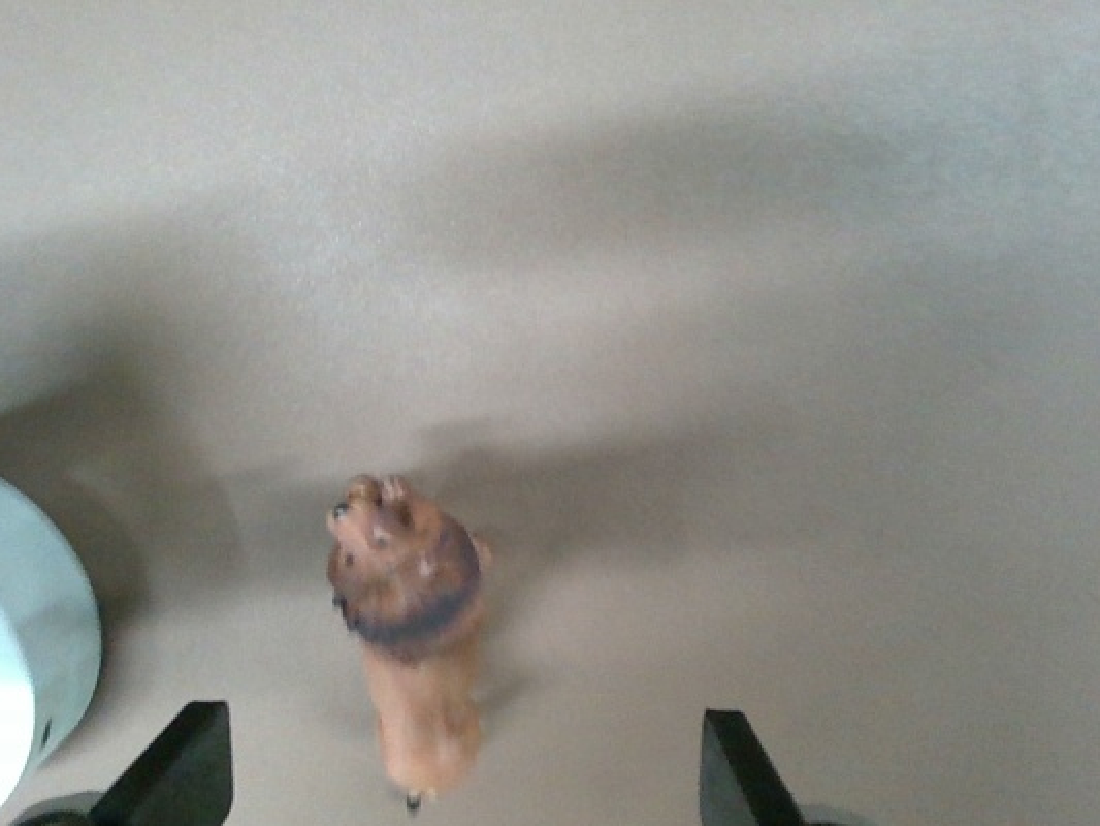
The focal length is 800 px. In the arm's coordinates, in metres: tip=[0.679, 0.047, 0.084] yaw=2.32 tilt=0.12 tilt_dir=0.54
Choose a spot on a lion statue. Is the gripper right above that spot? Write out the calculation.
Lion statue: at (405, 655)
Where the gripper would land: (483, 654)
Gap right in the image ≈ -0.015 m
Gap up in the image ≈ 0.013 m
Image right, in the arm's axes = (cos(yaw), sin(yaw)) = (cos(2.32), sin(2.32)) = (-0.681, 0.732)
Image up, in the arm's axes = (-sin(yaw), cos(yaw)) = (-0.732, -0.681)
Move = gap right × image right + gap up × image up = -0.015 × (-0.681, 0.732) + 0.013 × (-0.732, -0.681) = (0.001, -0.020) m
Target = tip + move = (0.679, 0.047) + (0.001, -0.020) = (0.680, 0.027) m
Length of the move = √(0.001² + (-0.020)²) = 0.02002 m
Lined up (within 0.02 m)? 0.02002 ≥ 0.02, so no
